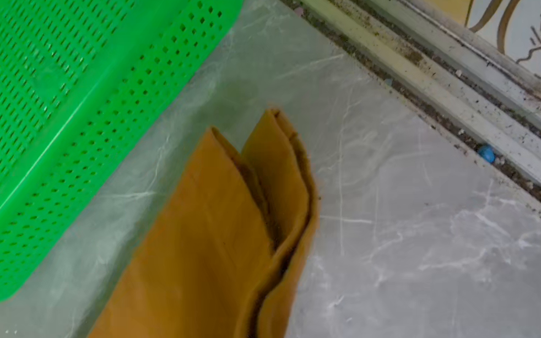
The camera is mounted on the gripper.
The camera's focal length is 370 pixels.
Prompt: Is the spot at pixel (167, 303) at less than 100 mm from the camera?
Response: No

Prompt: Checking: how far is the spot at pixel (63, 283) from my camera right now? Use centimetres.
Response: Roughly 27.7 cm

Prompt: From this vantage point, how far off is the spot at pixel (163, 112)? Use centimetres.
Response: Roughly 28.6 cm

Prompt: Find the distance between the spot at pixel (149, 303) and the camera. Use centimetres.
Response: Roughly 23.3 cm

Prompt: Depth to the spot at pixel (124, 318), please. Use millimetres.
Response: Roughly 237 mm

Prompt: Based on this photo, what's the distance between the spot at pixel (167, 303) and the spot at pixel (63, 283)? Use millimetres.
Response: Roughly 110 mm

